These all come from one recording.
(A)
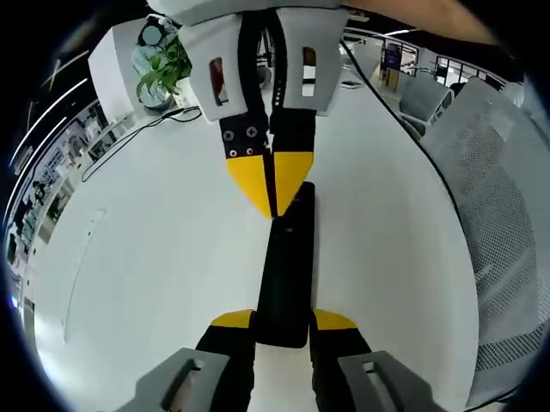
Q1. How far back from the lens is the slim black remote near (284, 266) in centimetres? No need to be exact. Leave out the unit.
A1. 14

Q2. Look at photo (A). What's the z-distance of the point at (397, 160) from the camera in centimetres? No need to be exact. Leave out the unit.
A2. 23

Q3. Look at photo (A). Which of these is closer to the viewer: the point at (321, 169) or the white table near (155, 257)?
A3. white table near (155, 257)

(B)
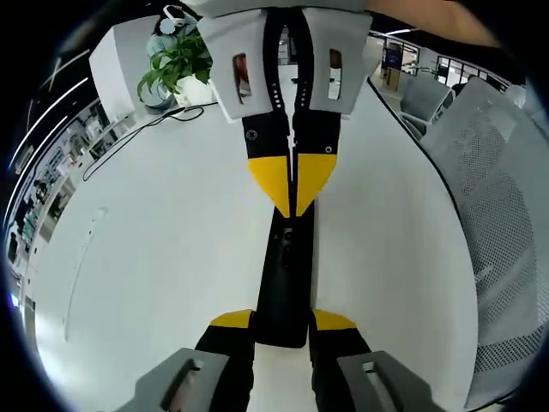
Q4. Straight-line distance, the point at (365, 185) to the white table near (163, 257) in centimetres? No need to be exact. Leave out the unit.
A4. 24

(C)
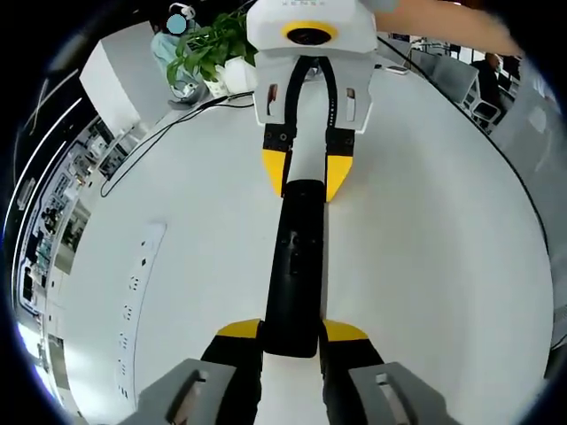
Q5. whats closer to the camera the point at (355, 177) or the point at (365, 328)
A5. point at (365, 328)

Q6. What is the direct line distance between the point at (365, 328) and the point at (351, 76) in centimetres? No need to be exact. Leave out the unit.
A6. 18

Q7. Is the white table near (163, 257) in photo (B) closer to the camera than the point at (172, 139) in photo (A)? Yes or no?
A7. Yes.

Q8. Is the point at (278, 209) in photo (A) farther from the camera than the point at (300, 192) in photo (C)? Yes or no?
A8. No.

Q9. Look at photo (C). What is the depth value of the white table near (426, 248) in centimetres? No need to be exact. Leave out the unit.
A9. 14

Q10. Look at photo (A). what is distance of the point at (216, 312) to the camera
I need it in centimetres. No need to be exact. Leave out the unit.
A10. 13

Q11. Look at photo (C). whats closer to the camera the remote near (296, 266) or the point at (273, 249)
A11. remote near (296, 266)

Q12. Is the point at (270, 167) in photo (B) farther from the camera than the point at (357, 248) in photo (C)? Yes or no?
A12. No.

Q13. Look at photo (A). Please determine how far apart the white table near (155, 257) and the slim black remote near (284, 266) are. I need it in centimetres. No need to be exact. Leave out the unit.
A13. 14

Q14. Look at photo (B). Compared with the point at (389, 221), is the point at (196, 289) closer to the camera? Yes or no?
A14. Yes.

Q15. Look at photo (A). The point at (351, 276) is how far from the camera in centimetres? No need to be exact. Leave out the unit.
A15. 14

